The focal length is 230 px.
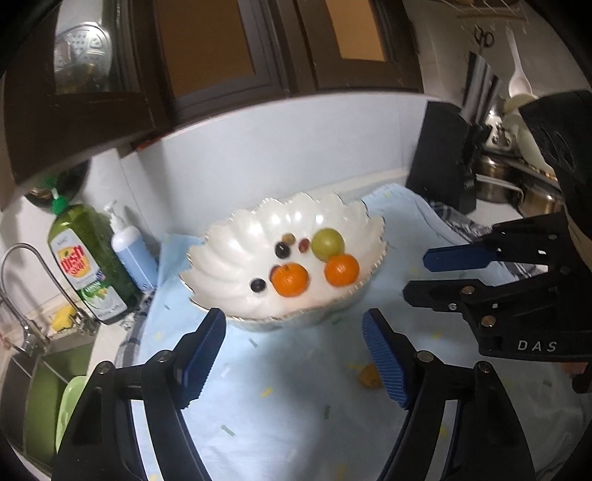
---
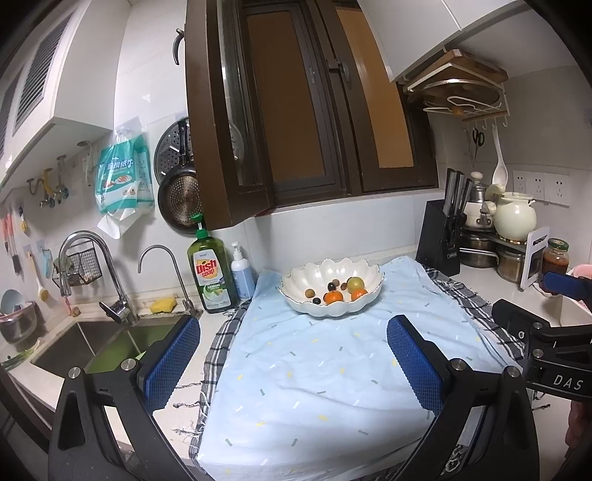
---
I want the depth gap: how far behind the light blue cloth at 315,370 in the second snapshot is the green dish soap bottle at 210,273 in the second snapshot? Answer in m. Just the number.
0.238
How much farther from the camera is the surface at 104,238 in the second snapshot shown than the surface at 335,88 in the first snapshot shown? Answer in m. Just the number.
0.254
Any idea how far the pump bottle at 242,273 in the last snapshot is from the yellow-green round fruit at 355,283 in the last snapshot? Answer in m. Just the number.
0.323
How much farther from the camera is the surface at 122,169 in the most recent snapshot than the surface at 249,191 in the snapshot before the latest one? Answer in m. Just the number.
0.145
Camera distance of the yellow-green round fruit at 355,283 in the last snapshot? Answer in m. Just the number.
0.590
